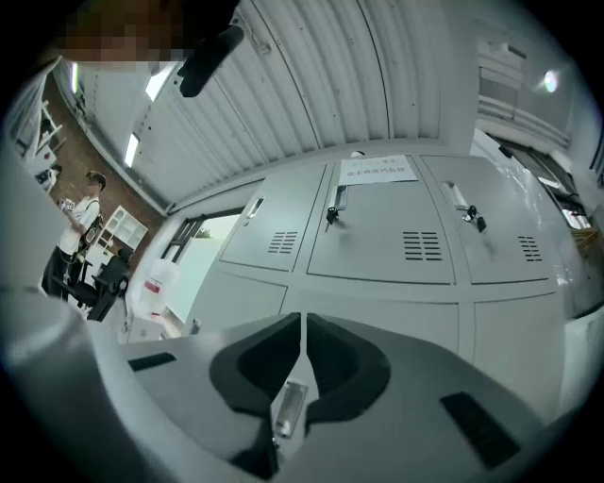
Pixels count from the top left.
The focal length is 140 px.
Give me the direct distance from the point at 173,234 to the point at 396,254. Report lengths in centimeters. Looks like 428.4cm.
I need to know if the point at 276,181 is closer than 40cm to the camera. no
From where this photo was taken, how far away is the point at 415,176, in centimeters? Roughly 30.0cm.
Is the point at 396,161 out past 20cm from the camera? yes
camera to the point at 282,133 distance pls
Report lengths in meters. The camera is 1.357m from the point at 282,133.
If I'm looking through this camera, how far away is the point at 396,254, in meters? I'd say 0.222m.
